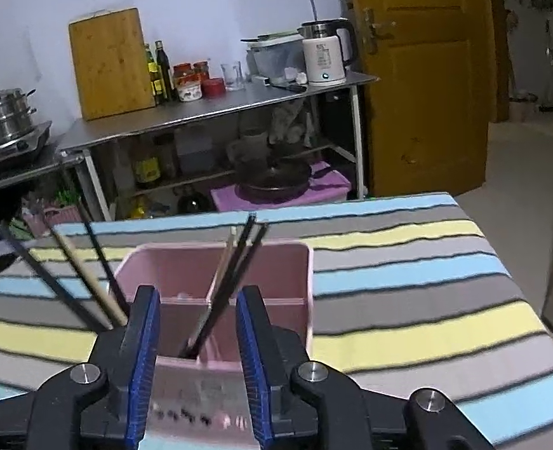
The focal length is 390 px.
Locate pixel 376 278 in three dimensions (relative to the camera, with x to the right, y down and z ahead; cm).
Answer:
(11.8, 6.2, 44.4)

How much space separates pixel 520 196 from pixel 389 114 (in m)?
1.010

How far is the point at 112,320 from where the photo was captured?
0.266 m

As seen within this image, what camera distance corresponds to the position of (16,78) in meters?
1.314

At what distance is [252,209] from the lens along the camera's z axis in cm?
146.7

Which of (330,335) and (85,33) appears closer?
(330,335)

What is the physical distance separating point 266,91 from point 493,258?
1.167 meters

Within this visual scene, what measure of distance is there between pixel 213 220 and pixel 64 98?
1238 mm

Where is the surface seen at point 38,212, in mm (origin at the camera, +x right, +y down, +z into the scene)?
(-799, -34, 1147)

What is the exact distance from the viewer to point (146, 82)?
1459mm

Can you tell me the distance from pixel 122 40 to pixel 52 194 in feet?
2.279

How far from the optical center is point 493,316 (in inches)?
13.99

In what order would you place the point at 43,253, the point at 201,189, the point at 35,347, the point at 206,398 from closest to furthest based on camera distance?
the point at 206,398 → the point at 35,347 → the point at 43,253 → the point at 201,189

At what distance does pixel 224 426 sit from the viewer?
278 millimetres

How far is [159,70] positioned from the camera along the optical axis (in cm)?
148.6

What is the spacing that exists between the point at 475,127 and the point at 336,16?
0.928 meters

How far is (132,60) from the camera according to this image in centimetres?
141.4

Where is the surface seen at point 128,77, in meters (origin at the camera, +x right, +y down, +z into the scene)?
(-0.590, -0.605, 1.437)

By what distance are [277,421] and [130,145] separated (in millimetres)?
1594

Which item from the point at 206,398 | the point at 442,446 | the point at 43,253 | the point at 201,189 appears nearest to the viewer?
the point at 442,446

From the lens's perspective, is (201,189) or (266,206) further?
(201,189)

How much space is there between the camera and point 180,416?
279 mm
